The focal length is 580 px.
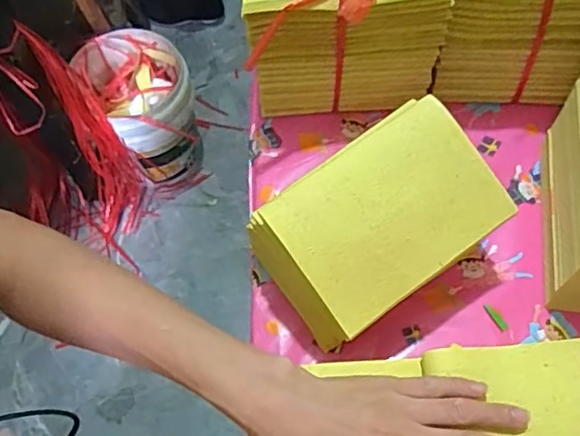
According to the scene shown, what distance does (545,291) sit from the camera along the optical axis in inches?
18.75

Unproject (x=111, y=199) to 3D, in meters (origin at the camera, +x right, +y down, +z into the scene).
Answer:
(-0.409, -0.040, 1.369)

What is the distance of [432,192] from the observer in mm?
429

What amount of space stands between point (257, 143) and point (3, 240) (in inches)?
10.46

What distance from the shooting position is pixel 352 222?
16.45 inches

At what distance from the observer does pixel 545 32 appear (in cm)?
48.7

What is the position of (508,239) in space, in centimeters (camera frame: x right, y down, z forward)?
(19.3, 2.0, 50.4)

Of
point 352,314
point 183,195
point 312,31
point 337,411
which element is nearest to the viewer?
point 337,411

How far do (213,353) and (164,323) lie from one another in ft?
0.121

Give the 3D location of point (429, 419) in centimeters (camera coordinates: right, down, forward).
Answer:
(8.8, 12.6, 35.3)

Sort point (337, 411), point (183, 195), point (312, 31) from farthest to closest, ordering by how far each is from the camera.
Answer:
1. point (183, 195)
2. point (312, 31)
3. point (337, 411)

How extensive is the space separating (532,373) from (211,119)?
125.9 cm

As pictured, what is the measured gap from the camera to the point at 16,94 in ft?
3.848

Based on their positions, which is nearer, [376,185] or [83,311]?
[83,311]

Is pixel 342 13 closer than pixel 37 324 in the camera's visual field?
No

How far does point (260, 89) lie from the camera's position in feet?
1.779

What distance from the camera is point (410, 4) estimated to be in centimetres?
46.3

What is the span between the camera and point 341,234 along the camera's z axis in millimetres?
416

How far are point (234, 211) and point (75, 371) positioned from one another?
0.487 m

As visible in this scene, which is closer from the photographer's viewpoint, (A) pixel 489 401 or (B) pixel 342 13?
(A) pixel 489 401

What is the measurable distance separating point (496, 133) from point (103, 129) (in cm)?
87.5

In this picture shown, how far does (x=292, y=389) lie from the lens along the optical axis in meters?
0.350

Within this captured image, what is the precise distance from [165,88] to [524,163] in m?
0.910
